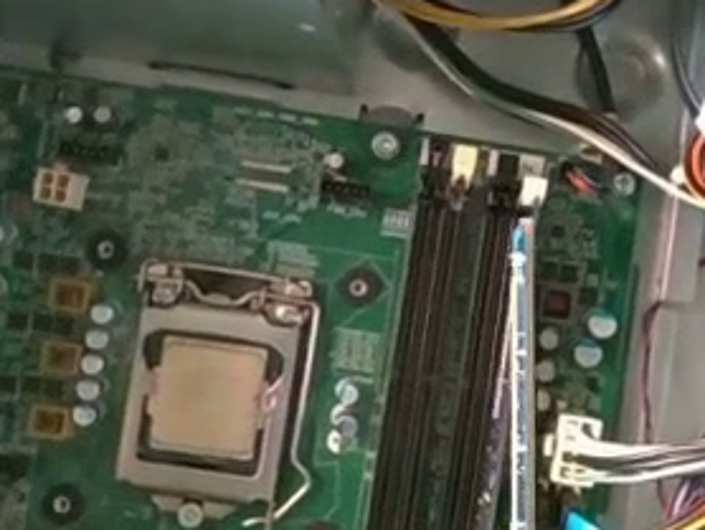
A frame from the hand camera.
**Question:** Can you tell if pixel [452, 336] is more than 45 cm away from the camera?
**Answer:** no

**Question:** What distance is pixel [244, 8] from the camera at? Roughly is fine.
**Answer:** roughly 23 cm

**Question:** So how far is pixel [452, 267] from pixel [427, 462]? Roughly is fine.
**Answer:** roughly 6 cm

